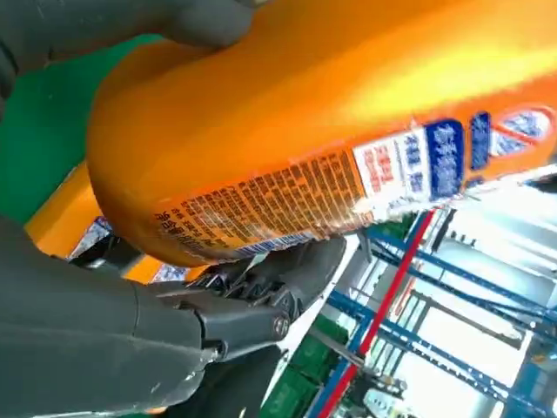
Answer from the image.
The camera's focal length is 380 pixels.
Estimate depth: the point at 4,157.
Roughly 25.0 centimeters.
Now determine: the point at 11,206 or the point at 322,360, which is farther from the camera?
The point at 322,360.
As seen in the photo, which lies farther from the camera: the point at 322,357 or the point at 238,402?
The point at 322,357.
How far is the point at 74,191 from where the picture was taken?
Roughly 27.5 centimeters.
